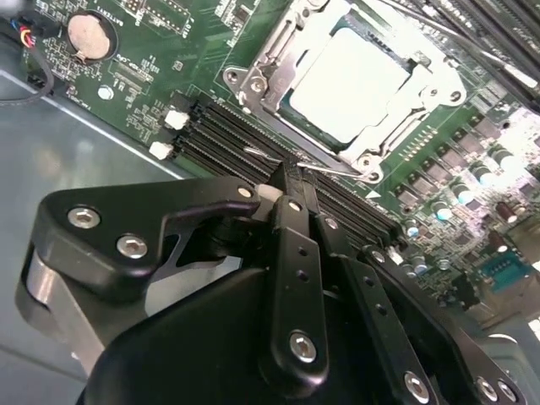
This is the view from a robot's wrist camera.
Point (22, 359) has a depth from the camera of 9.5 centimetres.
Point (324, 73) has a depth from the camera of 15.3 centimetres.
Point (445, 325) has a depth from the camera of 9.4 centimetres.
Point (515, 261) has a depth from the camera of 20.4 centimetres.
